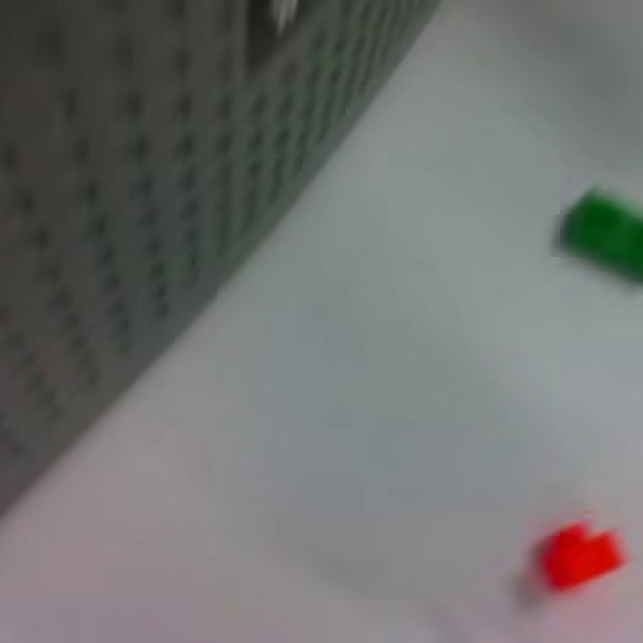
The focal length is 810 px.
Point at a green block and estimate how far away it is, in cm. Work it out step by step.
Pixel: (607, 231)
Edge pixels: (605, 266), (632, 206)
Apparent size = √((632 − 605)² + (266 − 206)²) = 66 px
True size ≈ 2.0 cm
Distance = focal length × true size / apparent size = 810 × 2.0 / 66 = 24.5 cm
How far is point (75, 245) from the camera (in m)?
0.131
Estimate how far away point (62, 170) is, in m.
0.114
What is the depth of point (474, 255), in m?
0.249
